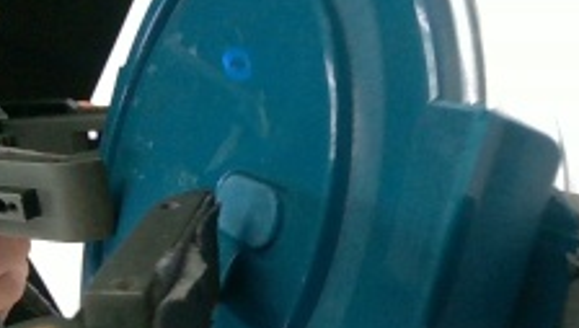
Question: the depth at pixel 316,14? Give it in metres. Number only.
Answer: 0.099

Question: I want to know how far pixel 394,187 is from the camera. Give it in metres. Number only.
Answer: 0.076

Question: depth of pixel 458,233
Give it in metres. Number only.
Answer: 0.067

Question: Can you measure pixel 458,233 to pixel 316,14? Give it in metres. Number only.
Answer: 0.050

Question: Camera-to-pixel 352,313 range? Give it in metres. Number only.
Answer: 0.078

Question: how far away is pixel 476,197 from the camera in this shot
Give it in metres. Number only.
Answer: 0.066

